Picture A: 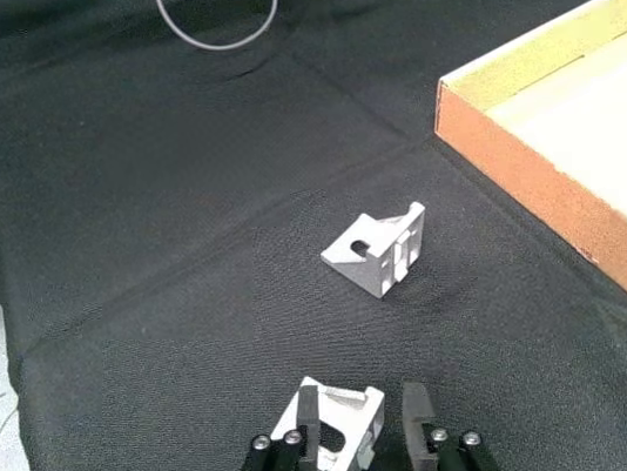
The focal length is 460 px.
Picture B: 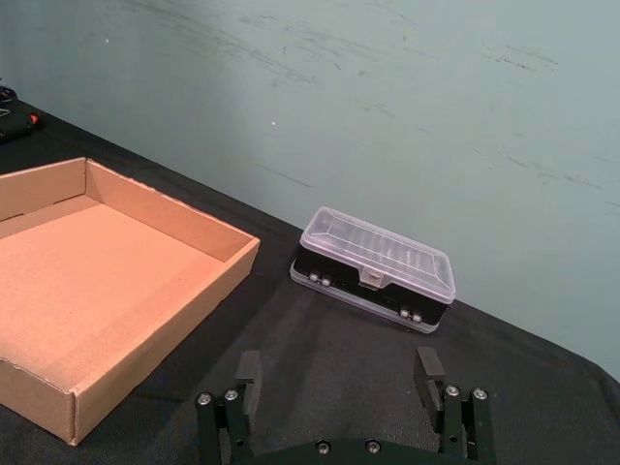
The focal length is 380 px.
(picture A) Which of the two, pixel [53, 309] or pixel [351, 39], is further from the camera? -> Pixel [351, 39]
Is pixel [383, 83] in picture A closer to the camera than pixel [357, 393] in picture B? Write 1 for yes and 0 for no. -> 0
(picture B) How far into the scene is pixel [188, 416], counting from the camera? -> 23 cm
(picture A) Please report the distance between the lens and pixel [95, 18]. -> 43 cm
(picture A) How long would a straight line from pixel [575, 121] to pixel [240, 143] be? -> 21 cm
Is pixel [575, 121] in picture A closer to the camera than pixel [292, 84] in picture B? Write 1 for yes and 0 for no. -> 1
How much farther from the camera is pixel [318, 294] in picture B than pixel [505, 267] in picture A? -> 14 cm
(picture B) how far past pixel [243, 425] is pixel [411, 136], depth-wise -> 52 cm
